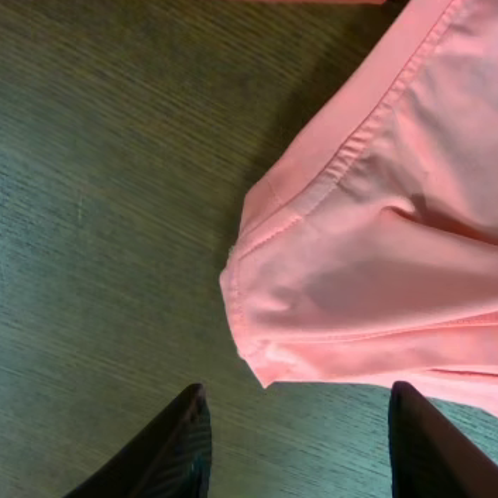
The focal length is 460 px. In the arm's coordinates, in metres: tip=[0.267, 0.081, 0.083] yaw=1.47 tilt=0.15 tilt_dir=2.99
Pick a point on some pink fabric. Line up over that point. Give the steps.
Pink fabric: at (491, 251)
Where the gripper would land: (300, 258)
Gap right in the image ≈ 0.078 m
Gap up in the image ≈ 0.002 m
Image right, in the arm's axes = (cos(yaw), sin(yaw)) = (cos(1.47), sin(1.47)) = (0.101, 0.995)
Image up, in the arm's axes = (-sin(yaw), cos(yaw)) = (-0.995, 0.101)
Move = gap right × image right + gap up × image up = 0.078 × (0.101, 0.995) + 0.002 × (-0.995, 0.101) = (0.006, 0.078) m
Target = tip + move = (0.267, 0.081) + (0.006, 0.078) = (0.273, 0.159) m
Length of the move = √(0.006² + 0.078²) = 0.078 m
Lined up before the move (within 0.02 m)? 0.078 ≥ 0.02, so no
